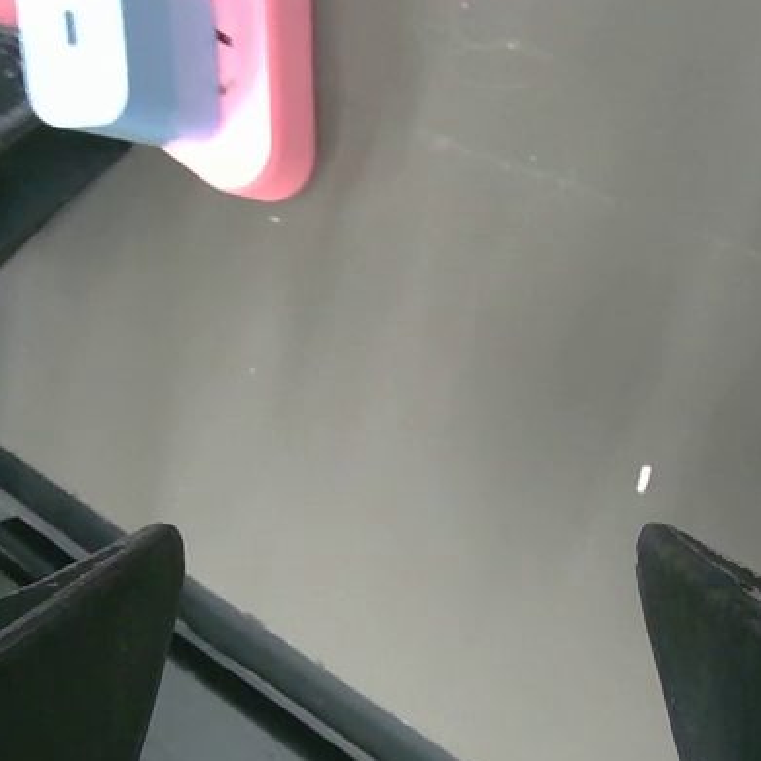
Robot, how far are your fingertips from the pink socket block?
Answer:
About 5.0 in straight-line.
